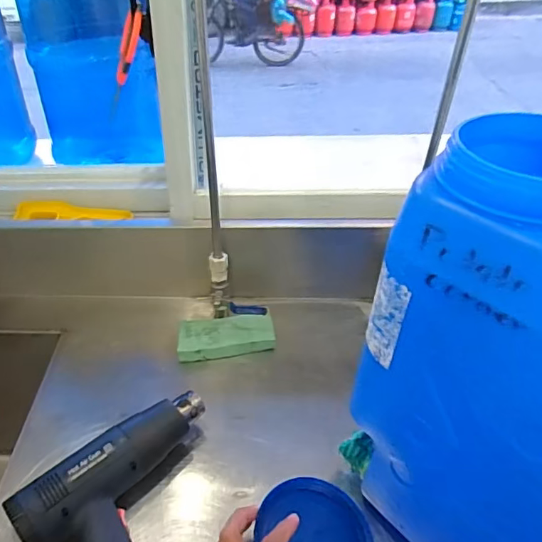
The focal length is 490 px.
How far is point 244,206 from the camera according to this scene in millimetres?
794

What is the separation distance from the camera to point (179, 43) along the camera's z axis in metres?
0.649

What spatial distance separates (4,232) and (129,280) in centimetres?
21.7

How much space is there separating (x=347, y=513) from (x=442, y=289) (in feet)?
1.032

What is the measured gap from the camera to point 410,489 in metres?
0.490

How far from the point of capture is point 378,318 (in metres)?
0.431

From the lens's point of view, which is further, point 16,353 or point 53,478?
point 16,353

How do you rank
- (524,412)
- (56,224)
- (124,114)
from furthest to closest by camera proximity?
(124,114) → (56,224) → (524,412)

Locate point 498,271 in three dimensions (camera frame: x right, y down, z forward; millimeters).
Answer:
(144, 0, 336)

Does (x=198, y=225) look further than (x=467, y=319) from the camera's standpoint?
Yes

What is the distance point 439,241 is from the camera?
14.12 inches

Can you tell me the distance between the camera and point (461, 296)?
357 mm

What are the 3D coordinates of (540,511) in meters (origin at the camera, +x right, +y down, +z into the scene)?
(0.190, 0.173, 0.376)

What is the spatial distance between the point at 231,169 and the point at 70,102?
34.6cm

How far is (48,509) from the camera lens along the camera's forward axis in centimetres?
48.7

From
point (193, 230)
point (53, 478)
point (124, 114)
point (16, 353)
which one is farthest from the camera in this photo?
point (16, 353)

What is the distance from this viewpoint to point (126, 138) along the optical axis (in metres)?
0.974

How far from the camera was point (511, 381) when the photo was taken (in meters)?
0.352

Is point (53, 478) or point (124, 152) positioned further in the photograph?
point (124, 152)

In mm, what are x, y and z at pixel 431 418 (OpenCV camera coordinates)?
(128, 121, 419)

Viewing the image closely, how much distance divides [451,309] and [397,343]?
68mm

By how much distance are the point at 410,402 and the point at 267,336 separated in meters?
0.355

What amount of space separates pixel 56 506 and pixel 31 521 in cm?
2.8
